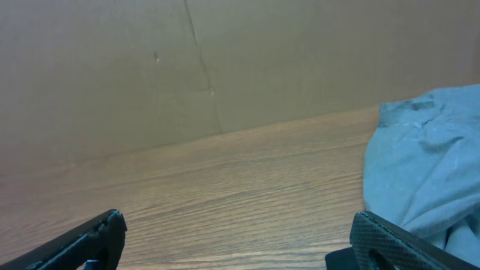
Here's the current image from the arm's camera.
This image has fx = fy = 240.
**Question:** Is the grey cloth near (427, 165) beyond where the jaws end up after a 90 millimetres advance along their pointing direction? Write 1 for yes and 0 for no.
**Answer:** 1

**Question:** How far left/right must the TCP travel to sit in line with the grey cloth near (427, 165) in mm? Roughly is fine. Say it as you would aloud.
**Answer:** right two hundred forty-three millimetres

